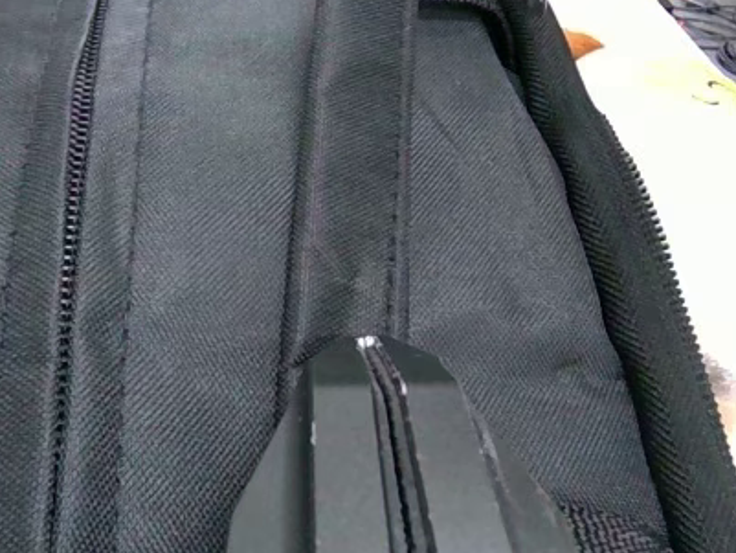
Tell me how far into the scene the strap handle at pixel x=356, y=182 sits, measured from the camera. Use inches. 4.7 in
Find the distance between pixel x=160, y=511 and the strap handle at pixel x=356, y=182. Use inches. 2.4 in
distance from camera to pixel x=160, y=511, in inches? 3.3 in
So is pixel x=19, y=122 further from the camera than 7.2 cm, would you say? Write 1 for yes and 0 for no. 1
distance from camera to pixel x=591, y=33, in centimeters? 19.1 cm
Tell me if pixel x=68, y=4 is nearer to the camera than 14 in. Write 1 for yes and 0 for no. 1
